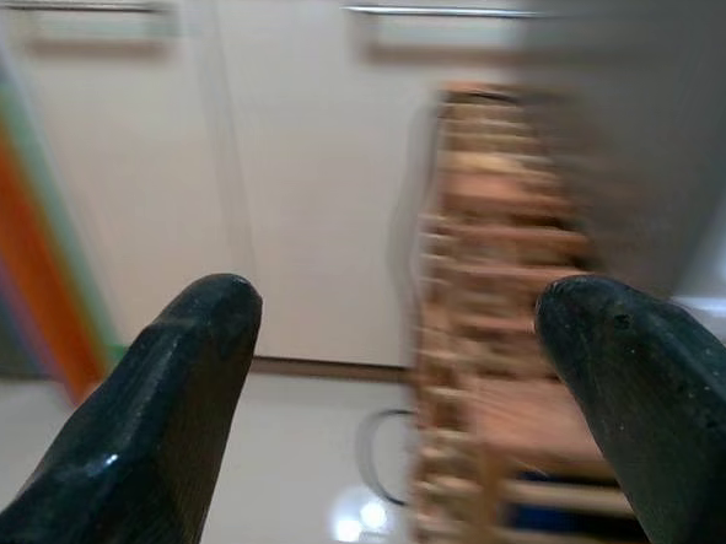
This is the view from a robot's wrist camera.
camera to the spot at pixel column 163, row 410 distance pls
Options: 4.7 in | 1.2 in | 2.4 in | 9.0 in
2.4 in
If I'm looking through this camera, how far away is the spot at pixel column 414, row 427?
Options: 367.8 in | 170.4 in | 78.9 in | 36.6 in
36.6 in
Is the spot at pixel column 533, row 143 in front of the spot at pixel column 57, row 236, as seen from the camera?
Options: No | Yes
Yes
Which of the two, the spot at pixel column 417, row 295 or the spot at pixel column 220, row 319, is further from the camera?
Options: the spot at pixel column 220, row 319 | the spot at pixel column 417, row 295
the spot at pixel column 417, row 295
Estimate how far from the lens the spot at pixel column 138, row 468 is.
Options: 2.2 in | 3.7 in
2.2 in
